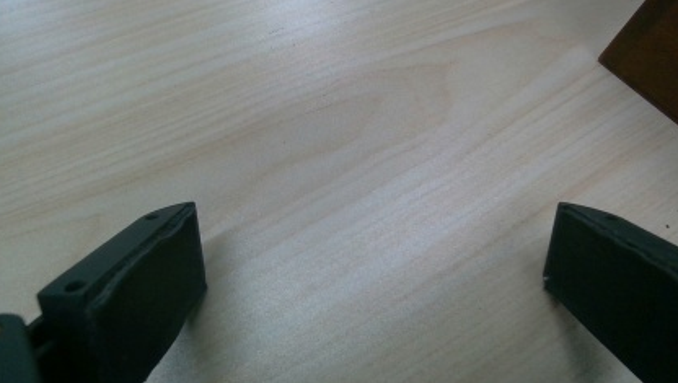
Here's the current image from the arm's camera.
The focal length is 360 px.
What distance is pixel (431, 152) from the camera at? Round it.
5 inches.
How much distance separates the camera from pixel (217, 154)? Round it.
Roughly 5 inches.
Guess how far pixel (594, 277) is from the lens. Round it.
Somewhere near 3 inches.
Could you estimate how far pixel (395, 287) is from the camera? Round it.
I'd say 4 inches.
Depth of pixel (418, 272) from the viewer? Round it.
Close to 4 inches.
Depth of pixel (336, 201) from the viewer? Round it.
That's 4 inches.
